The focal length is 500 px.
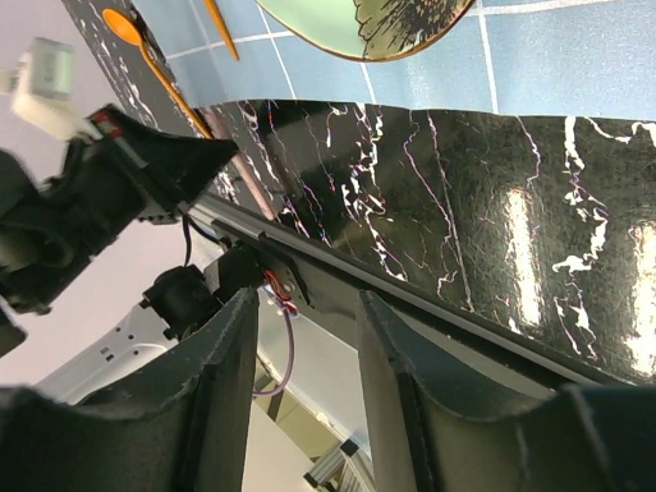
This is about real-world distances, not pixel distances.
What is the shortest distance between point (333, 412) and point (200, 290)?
1.388ft

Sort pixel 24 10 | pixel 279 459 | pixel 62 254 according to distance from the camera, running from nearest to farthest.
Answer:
1. pixel 62 254
2. pixel 24 10
3. pixel 279 459

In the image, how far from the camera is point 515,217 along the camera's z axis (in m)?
0.27

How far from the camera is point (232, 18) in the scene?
34.8 cm

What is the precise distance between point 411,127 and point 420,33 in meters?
0.08

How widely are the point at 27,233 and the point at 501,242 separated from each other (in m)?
0.28

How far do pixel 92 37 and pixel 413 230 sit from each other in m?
0.53

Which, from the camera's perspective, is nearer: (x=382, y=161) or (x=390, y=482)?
(x=390, y=482)

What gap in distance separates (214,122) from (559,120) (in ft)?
1.19

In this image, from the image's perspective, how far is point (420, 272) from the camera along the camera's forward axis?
14.84 inches

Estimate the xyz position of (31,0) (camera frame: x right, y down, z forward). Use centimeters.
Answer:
(-40.5, -33.5, 65.4)

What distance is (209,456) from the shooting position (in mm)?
79

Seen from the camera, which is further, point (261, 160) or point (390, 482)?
point (261, 160)

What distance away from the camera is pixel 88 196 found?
1.127 ft

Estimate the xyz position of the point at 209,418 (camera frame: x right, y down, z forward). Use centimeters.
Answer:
(-1.9, 2.7, 8.0)

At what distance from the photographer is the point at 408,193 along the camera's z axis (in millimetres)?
325

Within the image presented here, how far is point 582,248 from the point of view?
0.25 meters

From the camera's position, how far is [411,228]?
0.35 meters

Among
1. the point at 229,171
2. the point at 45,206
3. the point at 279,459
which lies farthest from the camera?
the point at 279,459

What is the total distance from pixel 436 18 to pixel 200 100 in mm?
335

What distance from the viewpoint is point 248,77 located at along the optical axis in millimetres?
384

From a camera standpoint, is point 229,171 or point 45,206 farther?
point 229,171

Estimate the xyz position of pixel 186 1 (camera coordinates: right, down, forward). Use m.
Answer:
(-0.112, -0.192, 0.383)
